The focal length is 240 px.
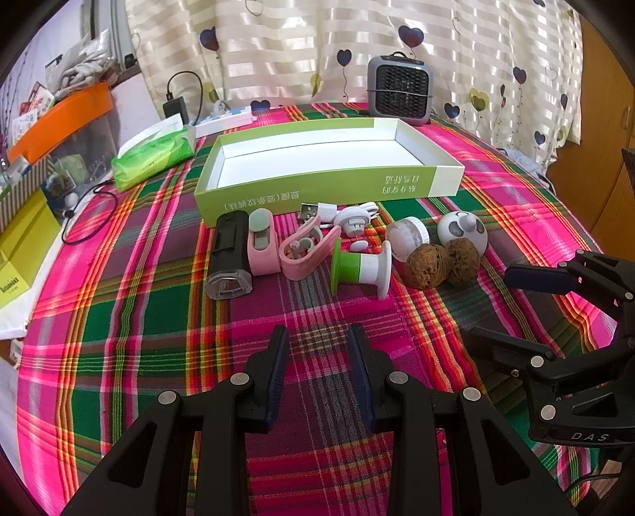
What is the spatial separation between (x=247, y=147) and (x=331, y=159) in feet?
0.36

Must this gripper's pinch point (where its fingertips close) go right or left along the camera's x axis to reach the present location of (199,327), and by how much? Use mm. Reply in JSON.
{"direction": "left", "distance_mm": 71}

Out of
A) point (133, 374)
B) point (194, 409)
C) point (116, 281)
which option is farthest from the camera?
point (116, 281)

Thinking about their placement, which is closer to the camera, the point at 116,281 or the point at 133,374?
the point at 133,374

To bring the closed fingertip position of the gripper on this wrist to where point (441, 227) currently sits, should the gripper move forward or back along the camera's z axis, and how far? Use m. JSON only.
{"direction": "forward", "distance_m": 0.030}

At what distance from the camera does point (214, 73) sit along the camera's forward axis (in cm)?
36.2

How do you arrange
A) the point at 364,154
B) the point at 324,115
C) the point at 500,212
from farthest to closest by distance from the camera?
the point at 324,115 → the point at 364,154 → the point at 500,212

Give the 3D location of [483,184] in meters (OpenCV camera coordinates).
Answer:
(0.200, -0.102, 0.232)

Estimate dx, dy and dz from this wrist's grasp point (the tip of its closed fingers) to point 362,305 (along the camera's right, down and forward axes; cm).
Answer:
(2.7, -1.3, 0.9)

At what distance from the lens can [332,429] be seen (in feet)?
0.32

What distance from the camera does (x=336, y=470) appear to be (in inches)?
3.25

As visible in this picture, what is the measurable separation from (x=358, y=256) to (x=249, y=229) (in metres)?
0.07

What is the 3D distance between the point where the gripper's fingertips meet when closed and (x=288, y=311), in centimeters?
2.1

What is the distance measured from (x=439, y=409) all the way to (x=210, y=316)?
5.14 inches

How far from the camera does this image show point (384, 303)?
0.460 feet

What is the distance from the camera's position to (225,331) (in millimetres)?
131

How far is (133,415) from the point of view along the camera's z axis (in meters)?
0.09

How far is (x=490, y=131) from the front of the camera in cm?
53.4

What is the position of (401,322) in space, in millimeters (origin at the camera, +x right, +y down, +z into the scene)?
(48, 30, 131)

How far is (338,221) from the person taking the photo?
161 millimetres

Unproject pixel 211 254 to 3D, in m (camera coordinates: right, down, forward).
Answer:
(-0.067, -0.009, 0.144)

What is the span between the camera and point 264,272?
0.15 metres

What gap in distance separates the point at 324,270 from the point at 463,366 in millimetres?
104

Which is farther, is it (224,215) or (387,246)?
(224,215)

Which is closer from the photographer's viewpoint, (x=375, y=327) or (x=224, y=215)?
(x=375, y=327)

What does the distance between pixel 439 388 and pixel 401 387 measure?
0.176ft

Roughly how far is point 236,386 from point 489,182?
0.33 m
